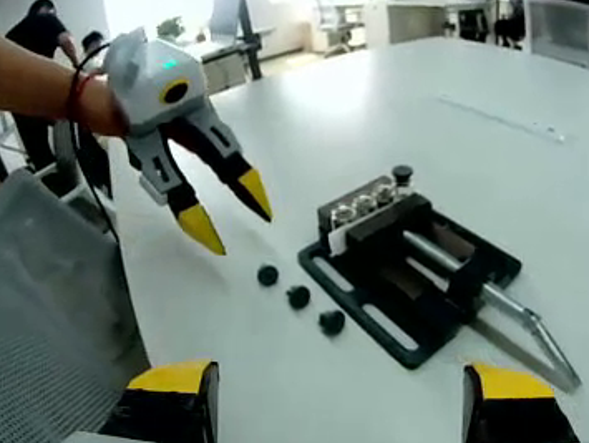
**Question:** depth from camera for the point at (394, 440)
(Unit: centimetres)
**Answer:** Roughly 18.1 cm

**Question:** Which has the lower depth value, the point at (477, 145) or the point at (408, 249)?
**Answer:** The point at (408, 249)

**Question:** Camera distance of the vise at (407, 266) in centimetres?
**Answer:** Roughly 26.1 cm

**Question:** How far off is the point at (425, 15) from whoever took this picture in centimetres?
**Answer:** Roughly 323.8 cm

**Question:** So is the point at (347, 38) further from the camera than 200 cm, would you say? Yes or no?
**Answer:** Yes

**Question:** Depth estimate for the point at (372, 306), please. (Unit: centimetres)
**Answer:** Roughly 26.4 cm

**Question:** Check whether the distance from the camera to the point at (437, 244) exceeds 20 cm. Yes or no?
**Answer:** Yes

